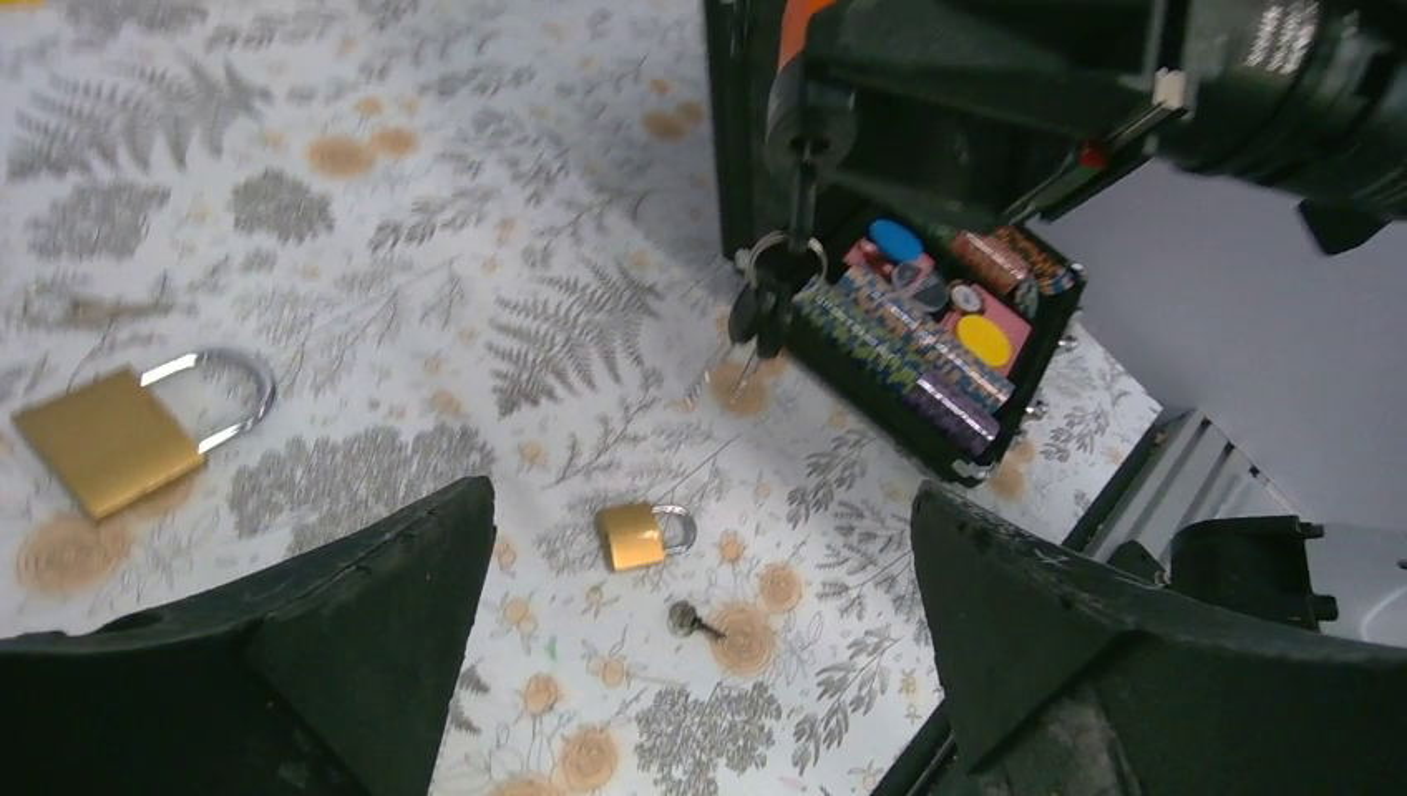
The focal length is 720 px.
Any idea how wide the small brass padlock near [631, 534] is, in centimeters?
3.6 centimeters

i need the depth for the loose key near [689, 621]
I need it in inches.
15.9 inches

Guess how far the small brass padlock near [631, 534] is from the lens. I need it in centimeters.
40.5 centimeters

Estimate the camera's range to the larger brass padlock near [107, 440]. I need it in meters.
0.334 meters

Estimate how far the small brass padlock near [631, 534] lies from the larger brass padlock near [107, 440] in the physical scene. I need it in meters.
0.258 meters

